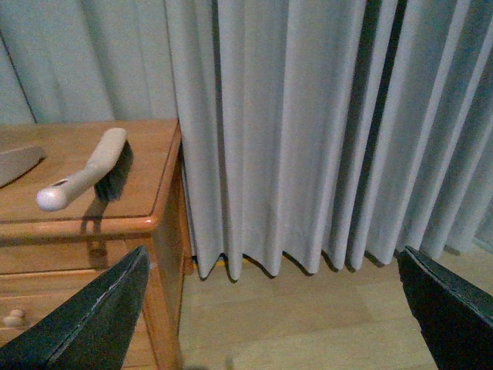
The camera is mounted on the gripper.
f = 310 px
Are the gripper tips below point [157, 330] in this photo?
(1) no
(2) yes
1
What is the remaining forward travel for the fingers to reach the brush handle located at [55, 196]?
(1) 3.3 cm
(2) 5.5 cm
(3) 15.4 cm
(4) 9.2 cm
3
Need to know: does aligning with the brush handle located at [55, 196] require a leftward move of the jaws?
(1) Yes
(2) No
1
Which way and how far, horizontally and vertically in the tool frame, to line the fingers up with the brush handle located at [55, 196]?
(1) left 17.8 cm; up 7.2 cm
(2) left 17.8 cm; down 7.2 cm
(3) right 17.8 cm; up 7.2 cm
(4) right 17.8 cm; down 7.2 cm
2
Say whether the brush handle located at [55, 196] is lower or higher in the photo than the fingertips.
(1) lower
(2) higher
2
